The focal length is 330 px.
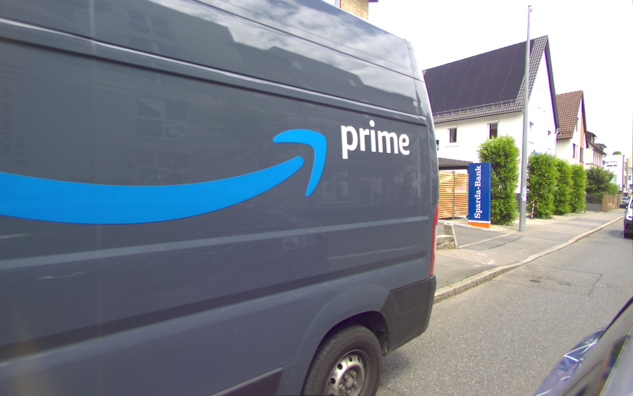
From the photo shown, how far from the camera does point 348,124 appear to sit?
186 cm

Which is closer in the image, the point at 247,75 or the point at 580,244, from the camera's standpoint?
the point at 247,75

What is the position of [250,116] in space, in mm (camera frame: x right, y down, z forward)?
(-278, -333, 1467)

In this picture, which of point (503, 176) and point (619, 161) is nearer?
point (503, 176)

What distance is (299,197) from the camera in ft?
5.57

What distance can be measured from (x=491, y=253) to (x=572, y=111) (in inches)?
1474

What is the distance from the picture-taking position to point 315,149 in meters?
1.97

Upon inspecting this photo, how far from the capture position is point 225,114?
138 centimetres

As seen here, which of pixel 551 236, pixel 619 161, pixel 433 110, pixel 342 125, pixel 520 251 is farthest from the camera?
pixel 619 161

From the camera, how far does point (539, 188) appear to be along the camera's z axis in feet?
60.7

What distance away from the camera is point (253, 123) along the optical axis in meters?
1.48

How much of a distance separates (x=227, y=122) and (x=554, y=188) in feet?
71.8

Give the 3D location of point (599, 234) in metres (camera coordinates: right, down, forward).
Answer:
(11.28, 1.51, 12.86)

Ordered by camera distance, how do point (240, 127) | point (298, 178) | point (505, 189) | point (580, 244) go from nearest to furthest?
point (240, 127) → point (298, 178) → point (580, 244) → point (505, 189)

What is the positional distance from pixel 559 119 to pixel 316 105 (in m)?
35.0

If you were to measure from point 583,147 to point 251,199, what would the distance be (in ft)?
153

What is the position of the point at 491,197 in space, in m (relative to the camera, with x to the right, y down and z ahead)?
(6.97, 0.11, 12.72)

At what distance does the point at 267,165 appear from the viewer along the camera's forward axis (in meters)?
1.63

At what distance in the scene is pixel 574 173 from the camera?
84.5 ft

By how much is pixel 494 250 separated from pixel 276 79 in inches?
347

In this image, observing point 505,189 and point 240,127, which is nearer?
point 240,127

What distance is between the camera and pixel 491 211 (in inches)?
544

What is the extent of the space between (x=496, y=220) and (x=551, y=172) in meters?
7.25
